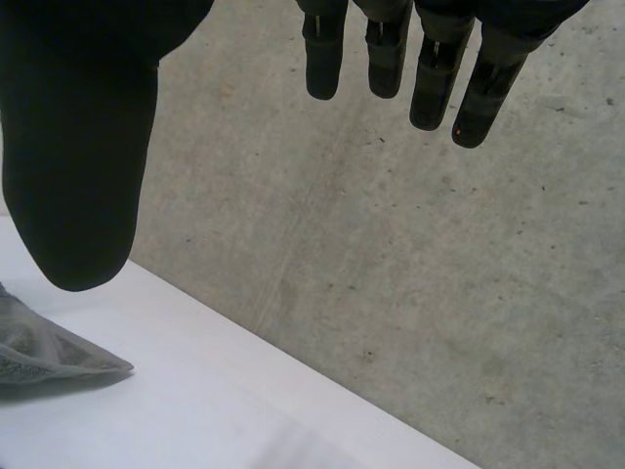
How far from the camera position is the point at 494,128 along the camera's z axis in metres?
0.612

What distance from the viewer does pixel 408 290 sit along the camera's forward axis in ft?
2.148

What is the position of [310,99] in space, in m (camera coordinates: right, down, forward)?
(0.002, -0.244, 0.710)

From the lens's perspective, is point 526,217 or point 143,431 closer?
point 143,431

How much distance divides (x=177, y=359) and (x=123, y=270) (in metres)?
0.302

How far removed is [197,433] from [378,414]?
1.078 ft

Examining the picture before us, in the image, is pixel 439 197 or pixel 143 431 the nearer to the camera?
pixel 143 431

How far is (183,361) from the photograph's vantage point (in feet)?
1.849

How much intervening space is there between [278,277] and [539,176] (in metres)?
0.470

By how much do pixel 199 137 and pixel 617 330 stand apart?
0.790m

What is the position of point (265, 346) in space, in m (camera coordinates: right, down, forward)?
(-0.081, 0.212, 0.710)

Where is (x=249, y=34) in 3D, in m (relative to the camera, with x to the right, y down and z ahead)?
(-0.117, -0.386, 0.750)

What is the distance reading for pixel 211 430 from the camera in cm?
45.0

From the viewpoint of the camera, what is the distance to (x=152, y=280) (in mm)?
786

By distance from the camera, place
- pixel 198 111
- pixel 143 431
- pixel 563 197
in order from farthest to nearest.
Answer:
pixel 198 111 > pixel 563 197 > pixel 143 431

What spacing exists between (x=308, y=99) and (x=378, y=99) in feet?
0.426

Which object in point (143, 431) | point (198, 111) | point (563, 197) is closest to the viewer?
point (143, 431)

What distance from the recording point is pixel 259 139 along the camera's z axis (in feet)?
2.439

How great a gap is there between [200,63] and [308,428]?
0.704 metres

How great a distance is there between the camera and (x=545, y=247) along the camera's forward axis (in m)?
0.591

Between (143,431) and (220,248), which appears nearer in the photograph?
(143,431)

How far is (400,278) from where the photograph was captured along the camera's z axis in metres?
0.659

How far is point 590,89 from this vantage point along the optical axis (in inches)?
22.49
